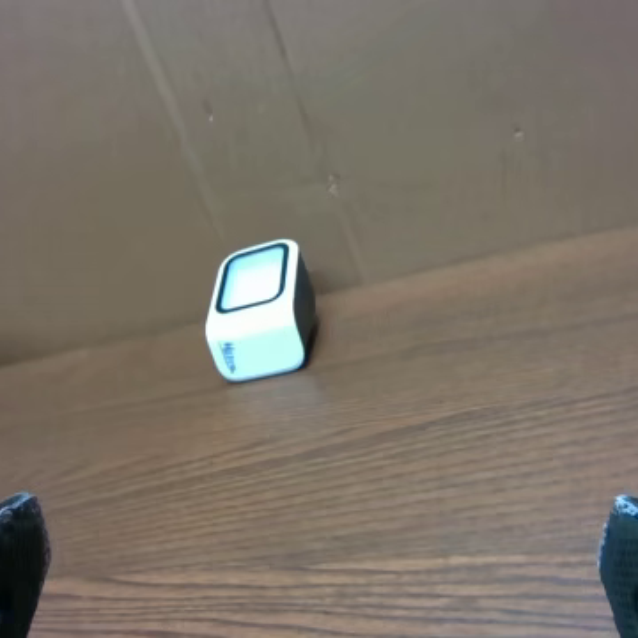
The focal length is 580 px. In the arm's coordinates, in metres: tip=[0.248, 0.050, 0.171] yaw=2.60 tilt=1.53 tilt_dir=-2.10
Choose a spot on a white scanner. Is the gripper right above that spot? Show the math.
White scanner: at (259, 311)
Where the gripper would land: below the image
Error right in the image ≈ -0.105 m
Error up in the image ≈ 0.399 m
Image right, in the arm's axes = (cos(yaw), sin(yaw)) = (cos(2.60), sin(2.60)) = (-0.857, 0.516)
Image up, in the arm's axes = (-sin(yaw), cos(yaw)) = (-0.516, -0.857)
Move = error right × image right + error up × image up = -0.105 × (-0.857, 0.516) + 0.399 × (-0.516, -0.857) = (-0.116, -0.396) m
New position = tip + move = (0.248, 0.050) + (-0.116, -0.396) = (0.132, -0.346) m
Length of the move = √((-0.116)² + (-0.396)²) = 0.413 m
Lined up (within 0.02 m)? 0.413 ≥ 0.02, so no
